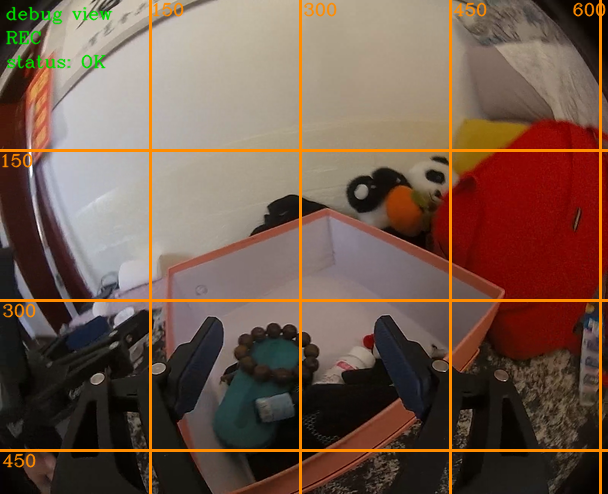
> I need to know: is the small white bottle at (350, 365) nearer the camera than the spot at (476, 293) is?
nope
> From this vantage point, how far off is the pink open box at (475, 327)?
14.2 cm
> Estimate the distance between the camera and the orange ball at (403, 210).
40.3 cm
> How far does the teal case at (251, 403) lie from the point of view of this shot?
20.0 cm
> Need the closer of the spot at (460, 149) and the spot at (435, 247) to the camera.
the spot at (435, 247)
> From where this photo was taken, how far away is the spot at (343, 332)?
33.3 cm
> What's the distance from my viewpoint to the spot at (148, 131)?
51.3 cm
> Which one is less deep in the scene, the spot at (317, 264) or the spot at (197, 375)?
the spot at (197, 375)
